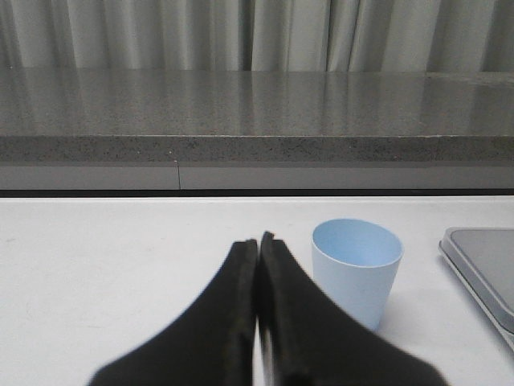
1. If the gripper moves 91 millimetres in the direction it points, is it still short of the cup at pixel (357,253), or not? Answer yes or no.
yes
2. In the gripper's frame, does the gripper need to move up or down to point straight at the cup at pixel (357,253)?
down
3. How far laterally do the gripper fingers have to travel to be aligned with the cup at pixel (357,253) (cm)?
right 9.8 centimetres
